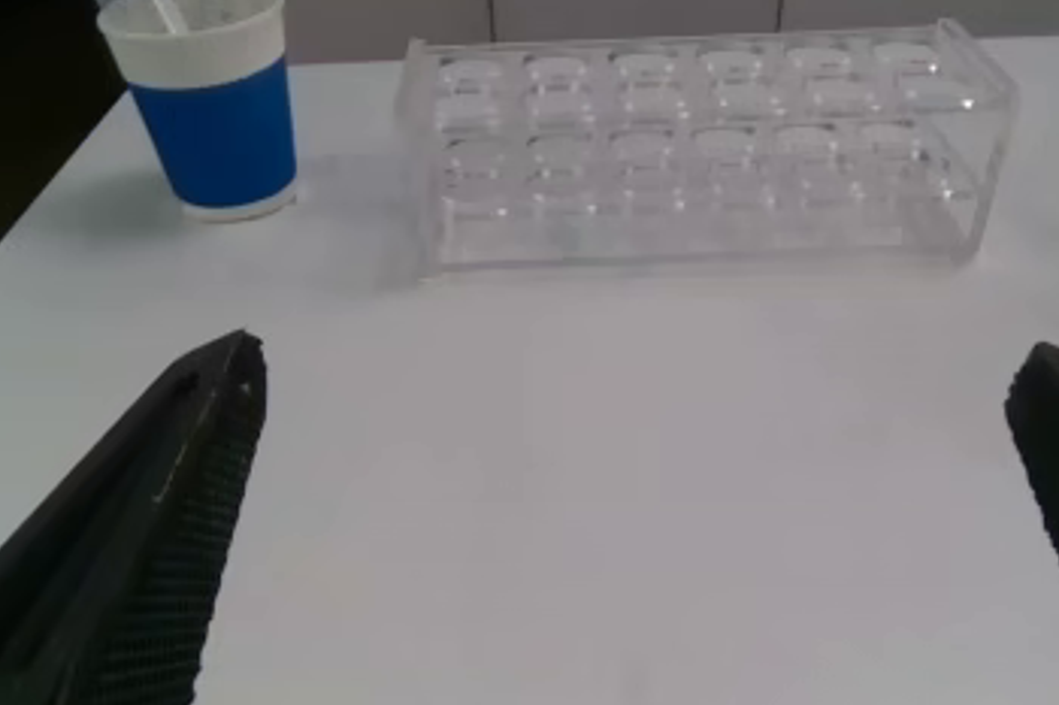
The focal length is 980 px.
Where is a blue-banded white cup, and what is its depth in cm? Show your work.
Pixel: (204, 74)
Opposite edges: (193, 30), (224, 219)
Size in pixels = sqrt((224 - 193)^2 + (219 - 30)^2) = 192 px
Real size: about 8.7 cm
Depth = focal length * real size / size in pixels = 980 * 8.7 / 192 = 44.4 cm
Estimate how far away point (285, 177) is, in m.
0.459
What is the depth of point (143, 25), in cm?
42.2
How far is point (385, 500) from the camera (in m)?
0.319
